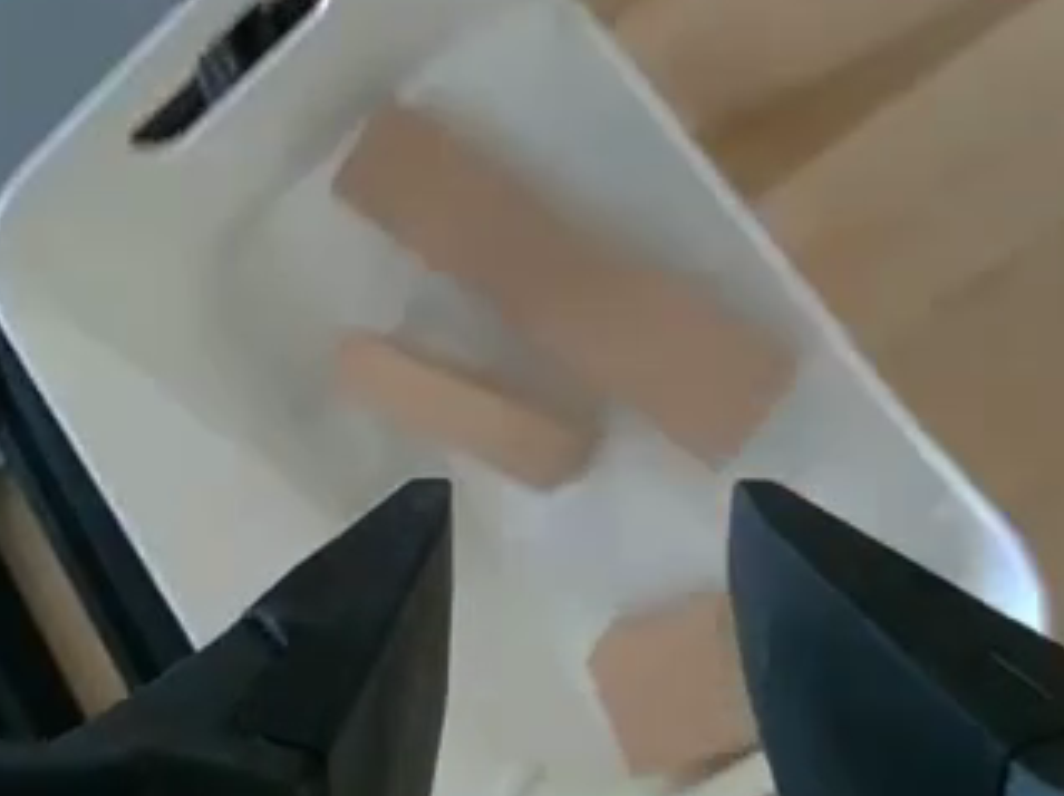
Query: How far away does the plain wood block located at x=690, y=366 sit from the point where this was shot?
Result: roughly 26.0 centimeters
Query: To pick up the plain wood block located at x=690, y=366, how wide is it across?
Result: roughly 3.0 centimeters
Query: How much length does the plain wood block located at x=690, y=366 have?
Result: roughly 12.4 centimeters
